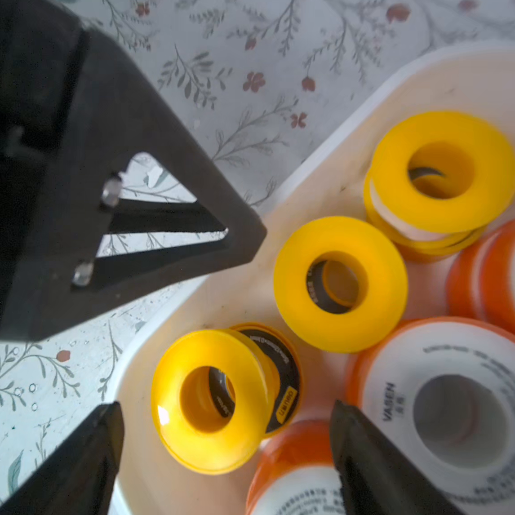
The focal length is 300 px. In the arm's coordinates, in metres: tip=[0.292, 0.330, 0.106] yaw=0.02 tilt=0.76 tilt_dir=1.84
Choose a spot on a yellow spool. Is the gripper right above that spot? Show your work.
Yellow spool: pixel (344, 239)
Going straight down, the gripper lands at: (244, 402)
Offset right in the picture ~ 0.046 m
Offset up in the picture ~ 0.066 m
Picture right, in the arm's axes = (cos(yaw), sin(yaw)) = (cos(0.02), sin(0.02)) = (1.000, 0.020)
Picture up, in the arm's axes = (-sin(yaw), cos(yaw)) = (-0.020, 1.000)
Move = offset right * picture right + offset up * picture up = 0.046 * (1.000, 0.020) + 0.066 * (-0.020, 1.000) = (0.045, 0.067) m
Goal = tip + move = (0.292, 0.330) + (0.045, 0.067) = (0.337, 0.397) m
Distance to move = sqrt(0.045**2 + 0.067**2) = 0.081 m
Lined up (within 0.02 m)? 0.081 >= 0.02, so no
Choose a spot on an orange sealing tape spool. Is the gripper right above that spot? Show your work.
Orange sealing tape spool: pixel (472, 404)
Going straight down, the gripper lands at: (244, 402)
Offset right in the picture ~ 0.095 m
Offset up in the picture ~ 0.000 m
Picture right, in the arm's axes = (cos(yaw), sin(yaw)) = (cos(0.02), sin(0.02)) = (1.000, 0.020)
Picture up, in the arm's axes = (-sin(yaw), cos(yaw)) = (-0.020, 1.000)
Move = offset right * picture right + offset up * picture up = 0.095 * (1.000, 0.020) + 0.000 * (-0.020, 1.000) = (0.095, 0.002) m
Goal = tip + move = (0.292, 0.330) + (0.095, 0.002) = (0.387, 0.332) m
Distance to move = sqrt(0.095**2 + 0.002**2) = 0.095 m
Lined up (within 0.02 m)? 0.095 >= 0.02, so no
